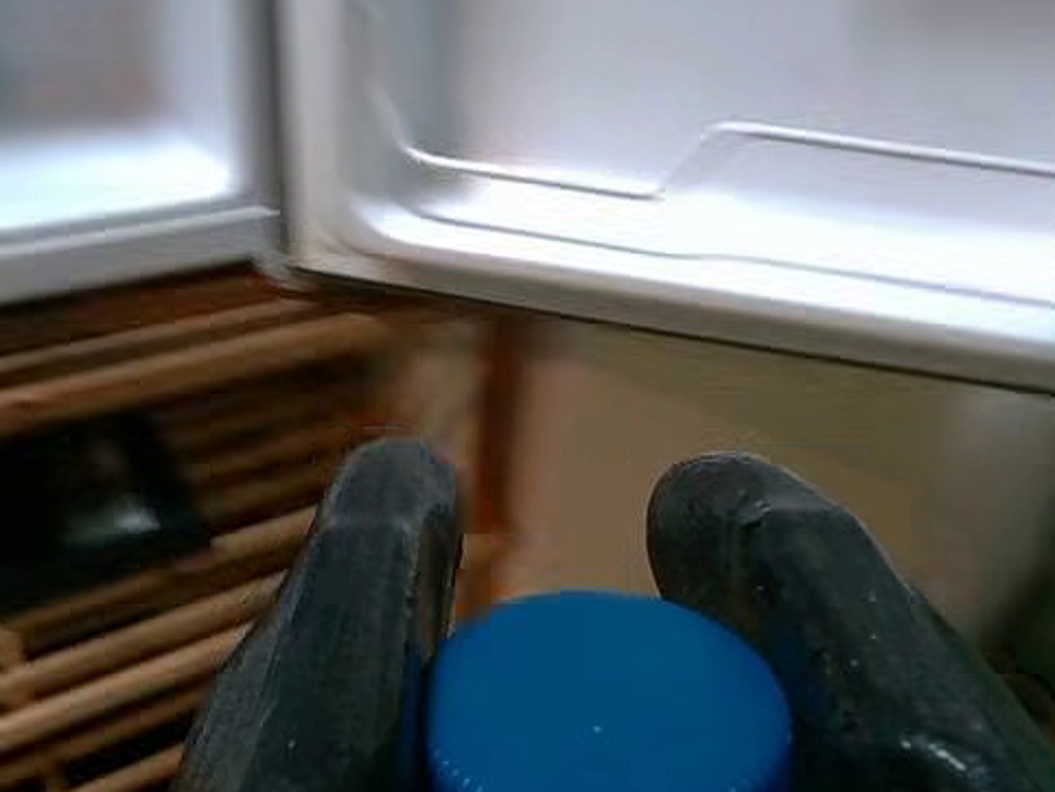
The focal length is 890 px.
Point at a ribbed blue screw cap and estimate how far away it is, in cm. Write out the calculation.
Position in the image: (607, 760)
Endpoints: (430, 772), (789, 772)
Span in pixels = 789 - 430 = 359 px
Real span ≈ 2.5 cm
Distance = focal length * real span / span in pixels = 890 * 2.5 / 359 = 6.2 cm
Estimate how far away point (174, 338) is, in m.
0.409
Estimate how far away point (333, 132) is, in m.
0.325
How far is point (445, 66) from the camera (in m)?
0.337
